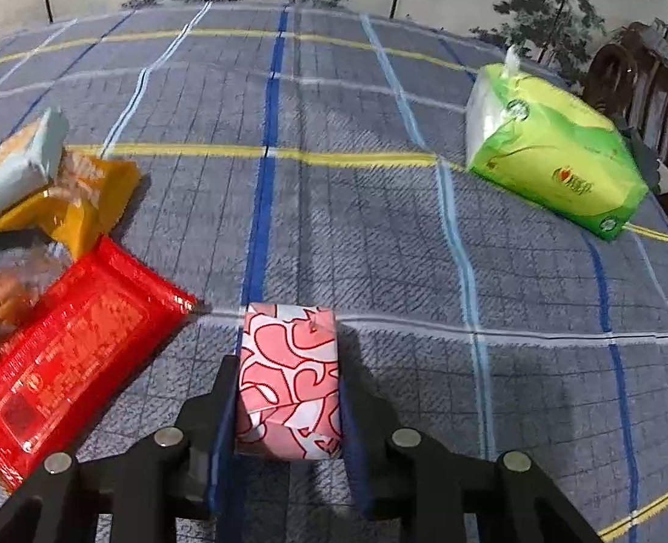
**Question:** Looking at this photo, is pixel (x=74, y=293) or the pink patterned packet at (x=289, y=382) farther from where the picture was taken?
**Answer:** Pixel (x=74, y=293)

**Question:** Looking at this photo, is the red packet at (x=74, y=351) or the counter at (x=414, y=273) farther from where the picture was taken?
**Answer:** The counter

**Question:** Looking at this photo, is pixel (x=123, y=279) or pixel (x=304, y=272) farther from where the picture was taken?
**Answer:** Pixel (x=304, y=272)

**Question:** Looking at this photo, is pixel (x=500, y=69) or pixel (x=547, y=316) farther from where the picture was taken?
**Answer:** Pixel (x=500, y=69)

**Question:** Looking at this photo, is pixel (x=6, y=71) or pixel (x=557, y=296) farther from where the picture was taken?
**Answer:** Pixel (x=6, y=71)

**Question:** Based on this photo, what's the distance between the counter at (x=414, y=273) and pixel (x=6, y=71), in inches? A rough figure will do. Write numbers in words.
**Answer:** Eighteen inches

